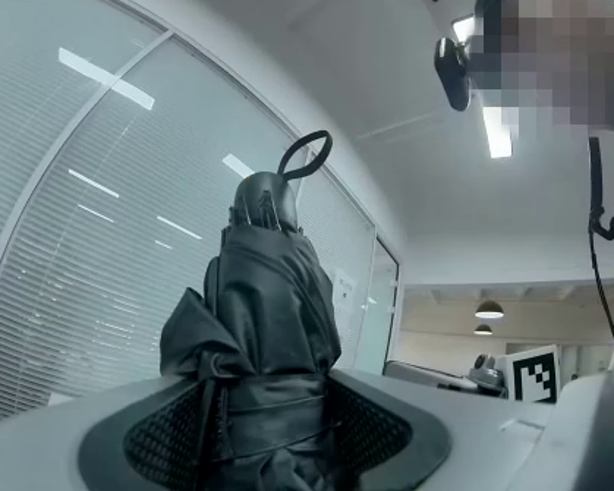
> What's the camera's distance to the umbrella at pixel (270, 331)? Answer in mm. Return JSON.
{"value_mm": 81}
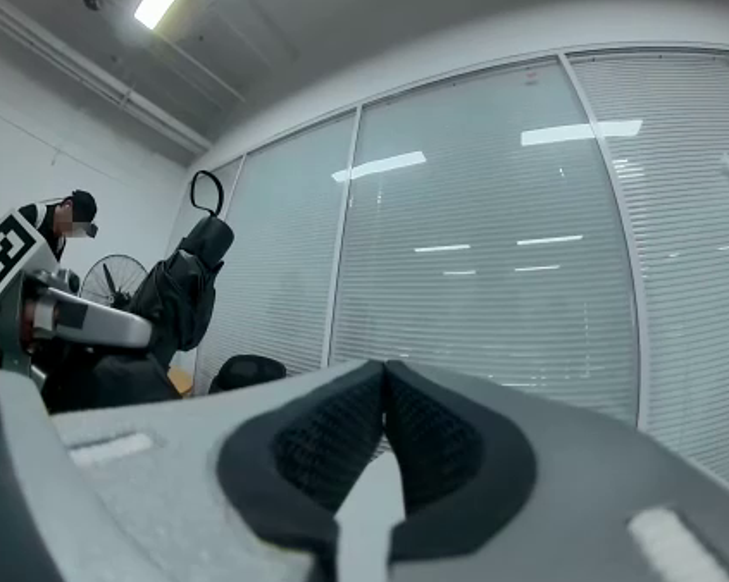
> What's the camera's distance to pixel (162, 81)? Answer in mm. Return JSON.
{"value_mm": 2047}
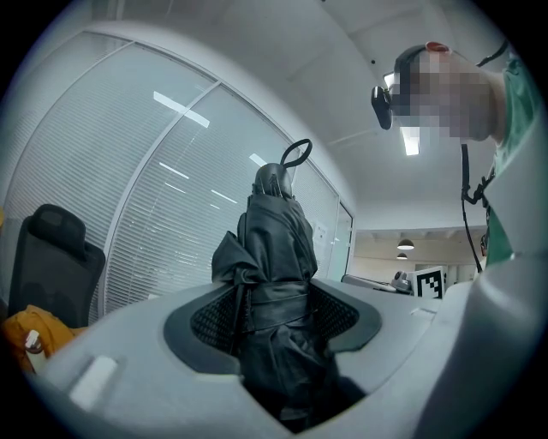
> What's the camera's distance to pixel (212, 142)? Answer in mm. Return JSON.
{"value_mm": 798}
